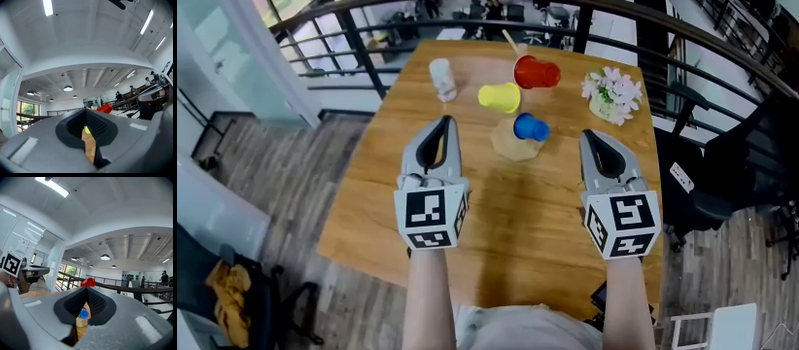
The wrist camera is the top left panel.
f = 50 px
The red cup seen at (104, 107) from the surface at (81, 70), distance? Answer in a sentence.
It's about 3.32 metres.

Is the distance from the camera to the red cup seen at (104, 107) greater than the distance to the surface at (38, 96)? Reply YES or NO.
NO

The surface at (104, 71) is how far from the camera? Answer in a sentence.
That's 3.99 metres.

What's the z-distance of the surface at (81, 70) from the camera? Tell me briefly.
Approximately 3.32 metres.

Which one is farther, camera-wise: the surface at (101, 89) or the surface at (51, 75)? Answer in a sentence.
The surface at (101, 89) sits farther back.

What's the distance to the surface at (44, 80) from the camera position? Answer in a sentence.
It's about 3.40 metres away.

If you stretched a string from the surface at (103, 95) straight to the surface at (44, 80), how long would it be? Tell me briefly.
Roughly 6.73 metres.

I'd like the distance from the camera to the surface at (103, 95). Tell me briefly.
Close to 6.64 metres.

